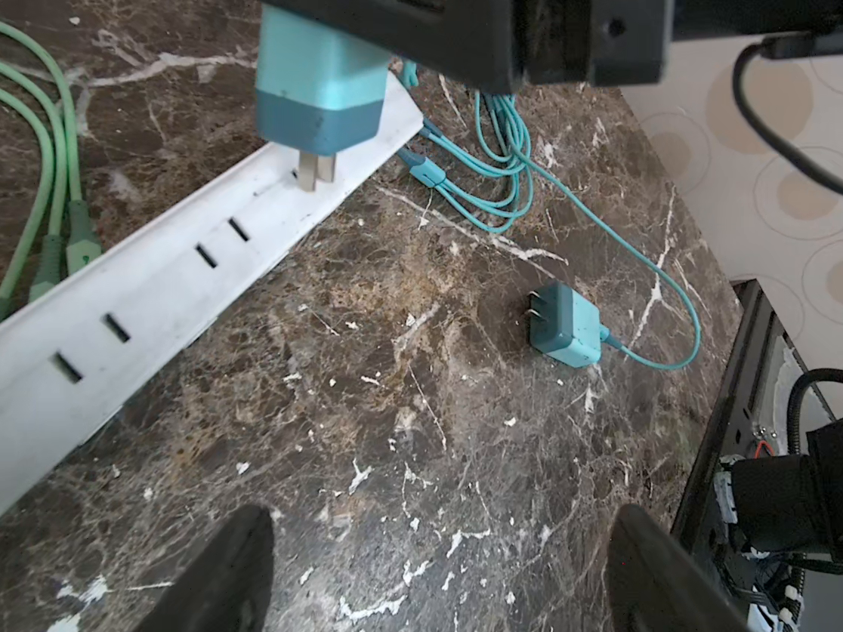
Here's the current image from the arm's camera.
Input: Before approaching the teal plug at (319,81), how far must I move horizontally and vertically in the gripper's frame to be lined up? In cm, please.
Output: Shift 3.2cm left and 6.3cm up.
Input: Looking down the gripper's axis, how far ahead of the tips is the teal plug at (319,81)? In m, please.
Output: That'd be 0.079m.
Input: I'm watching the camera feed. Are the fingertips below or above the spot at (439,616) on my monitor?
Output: In the photo, the fingertips are above the spot at (439,616).
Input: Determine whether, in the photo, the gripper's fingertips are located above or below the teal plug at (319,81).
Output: In the photo, the gripper's fingertips are below the teal plug at (319,81).
